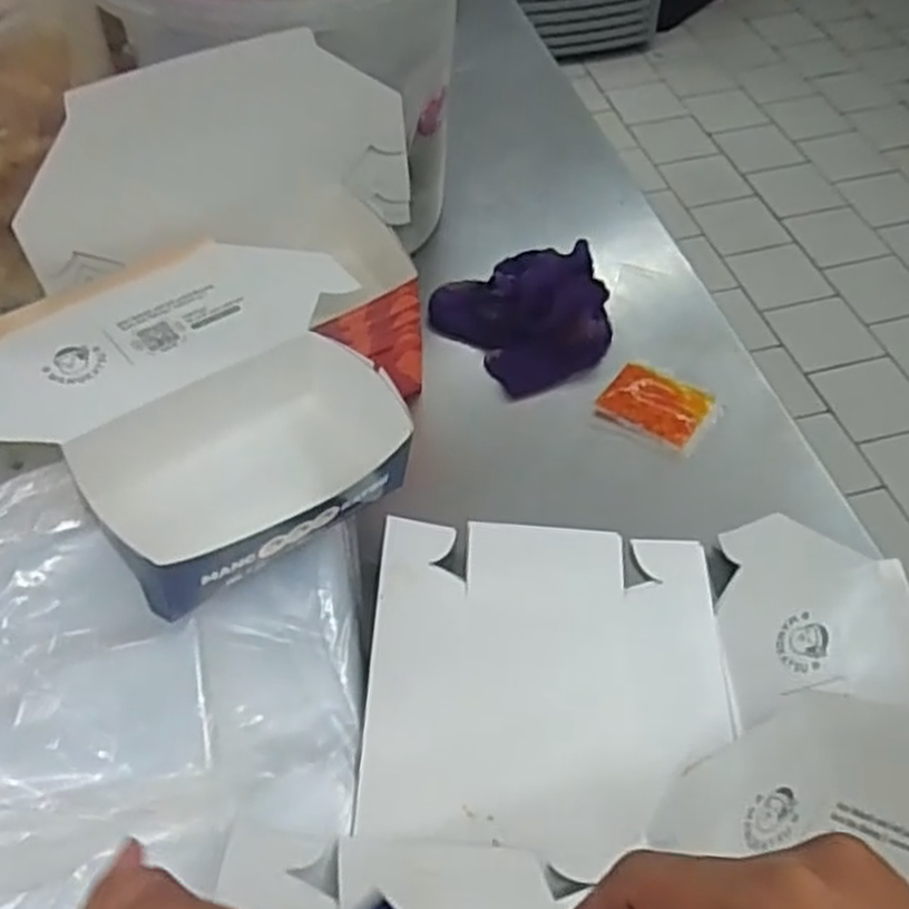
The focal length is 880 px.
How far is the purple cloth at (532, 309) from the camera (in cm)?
76.0
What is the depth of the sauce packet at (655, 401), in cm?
71.0
